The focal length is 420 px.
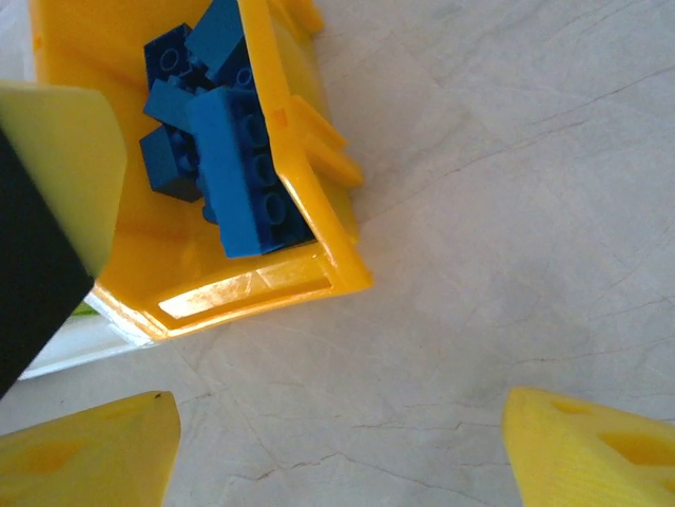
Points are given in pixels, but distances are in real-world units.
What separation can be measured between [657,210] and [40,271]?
0.640 ft

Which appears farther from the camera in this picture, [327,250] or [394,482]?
[394,482]

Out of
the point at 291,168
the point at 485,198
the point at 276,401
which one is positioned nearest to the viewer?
the point at 291,168

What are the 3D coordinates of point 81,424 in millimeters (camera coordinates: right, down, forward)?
(-45, 30, 74)

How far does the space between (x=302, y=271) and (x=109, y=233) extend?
0.095 meters

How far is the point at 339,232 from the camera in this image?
0.509ft

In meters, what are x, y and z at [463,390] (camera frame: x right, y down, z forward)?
(0.057, 0.059, 0.180)

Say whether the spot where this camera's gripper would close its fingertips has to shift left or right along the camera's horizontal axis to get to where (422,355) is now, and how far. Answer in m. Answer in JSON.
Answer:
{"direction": "right", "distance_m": 0.039}

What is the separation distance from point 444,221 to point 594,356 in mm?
81

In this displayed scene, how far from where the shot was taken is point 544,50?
17.7cm

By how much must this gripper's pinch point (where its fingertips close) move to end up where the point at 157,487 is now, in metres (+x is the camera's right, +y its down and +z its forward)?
(-0.037, 0.012, -0.009)

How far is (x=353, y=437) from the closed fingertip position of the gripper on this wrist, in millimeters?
119

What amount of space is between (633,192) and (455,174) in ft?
0.226

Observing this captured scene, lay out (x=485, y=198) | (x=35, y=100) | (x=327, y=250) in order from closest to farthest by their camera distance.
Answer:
(x=35, y=100) < (x=327, y=250) < (x=485, y=198)

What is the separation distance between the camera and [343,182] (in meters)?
0.189

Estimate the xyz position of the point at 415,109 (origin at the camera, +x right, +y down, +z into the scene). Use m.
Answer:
(0.040, -0.070, 0.198)

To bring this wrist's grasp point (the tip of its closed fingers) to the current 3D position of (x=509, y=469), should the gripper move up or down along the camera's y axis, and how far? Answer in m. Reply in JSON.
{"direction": "down", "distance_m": 0.054}

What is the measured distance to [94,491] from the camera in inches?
2.48

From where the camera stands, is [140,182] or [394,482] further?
[140,182]

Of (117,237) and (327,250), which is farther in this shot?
(117,237)

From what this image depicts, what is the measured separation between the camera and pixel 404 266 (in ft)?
0.640

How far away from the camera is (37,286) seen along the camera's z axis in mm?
69

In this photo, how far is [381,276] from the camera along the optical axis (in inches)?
7.85

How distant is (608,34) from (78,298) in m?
0.208

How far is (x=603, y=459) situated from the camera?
6.1 centimetres

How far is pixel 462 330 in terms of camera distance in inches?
7.18

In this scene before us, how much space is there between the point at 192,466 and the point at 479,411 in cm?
16.5
